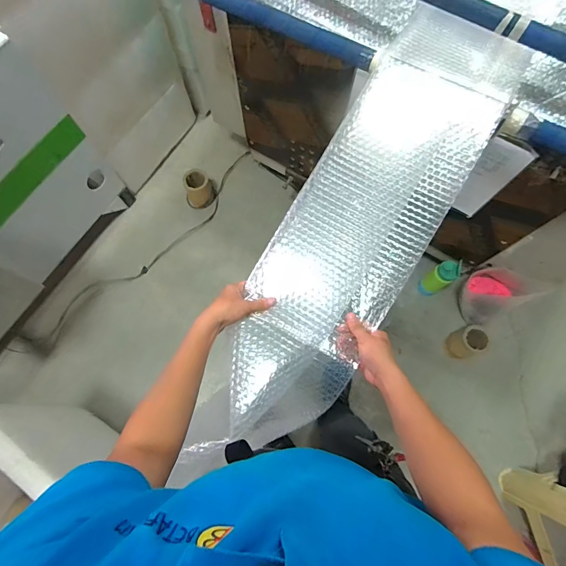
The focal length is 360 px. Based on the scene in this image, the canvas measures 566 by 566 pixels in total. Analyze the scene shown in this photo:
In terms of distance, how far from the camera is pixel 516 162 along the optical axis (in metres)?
0.775

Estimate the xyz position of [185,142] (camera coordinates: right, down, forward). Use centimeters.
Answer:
(-43.2, -62.3, 157.7)

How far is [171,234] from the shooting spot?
1481 mm

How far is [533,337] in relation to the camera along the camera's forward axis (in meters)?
1.358

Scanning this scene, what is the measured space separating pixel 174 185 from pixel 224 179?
0.218 meters

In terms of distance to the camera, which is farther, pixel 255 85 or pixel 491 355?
pixel 491 355

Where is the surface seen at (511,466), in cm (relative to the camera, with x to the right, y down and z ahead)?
(79.8, 64.1, 124.2)

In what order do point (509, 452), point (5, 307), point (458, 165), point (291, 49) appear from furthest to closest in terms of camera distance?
point (509, 452), point (5, 307), point (291, 49), point (458, 165)

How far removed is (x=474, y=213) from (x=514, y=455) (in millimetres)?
898

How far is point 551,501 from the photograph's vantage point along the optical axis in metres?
1.034

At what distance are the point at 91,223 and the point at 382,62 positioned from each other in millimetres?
1185

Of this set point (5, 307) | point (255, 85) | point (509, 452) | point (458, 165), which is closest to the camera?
point (458, 165)

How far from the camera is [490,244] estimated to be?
105.9cm

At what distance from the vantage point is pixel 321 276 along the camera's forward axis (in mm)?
587

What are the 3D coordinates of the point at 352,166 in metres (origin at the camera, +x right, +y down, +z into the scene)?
(0.118, -0.196, 0.602)

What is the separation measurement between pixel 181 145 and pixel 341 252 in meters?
1.254

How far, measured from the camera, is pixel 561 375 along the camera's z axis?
1.277 meters

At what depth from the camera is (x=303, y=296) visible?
23.32 inches

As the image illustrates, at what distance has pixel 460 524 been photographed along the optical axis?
0.334 metres

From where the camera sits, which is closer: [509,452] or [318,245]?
[318,245]

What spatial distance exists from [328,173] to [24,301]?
0.937 meters

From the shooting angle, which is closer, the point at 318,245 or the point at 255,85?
the point at 318,245

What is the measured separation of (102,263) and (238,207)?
59.5 centimetres
